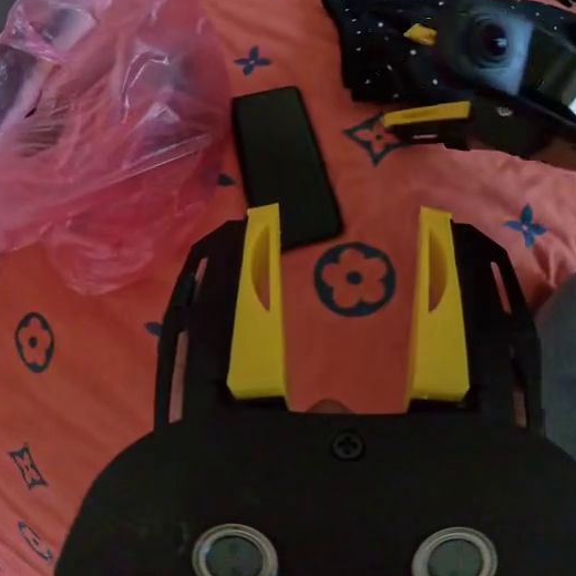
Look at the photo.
Query: Give me the depth of pixel [156, 286]. A rough figure will do.
Result: About 27 cm.
Query: Which sits closer to the camera, pixel [552, 287] or pixel [65, 178], in this frame?
Result: Pixel [65, 178].
Query: Depth of pixel [318, 133] from the viewer? A rough figure will do.
Result: About 27 cm.
Query: So how far away from us is pixel [379, 269] in this picture? A rough figure will do.
Result: About 25 cm.
Query: Say how far pixel [335, 114] is from pixel [156, 286]. A rough figure will do.
Result: About 23 cm.
Query: Estimate the distance between the camera and pixel [335, 114]. A rough figure will do.
Result: About 27 cm.
Query: What is the distance between pixel [379, 269] and pixel [552, 287], measured point to point? A rough figure will do.
Result: About 18 cm.
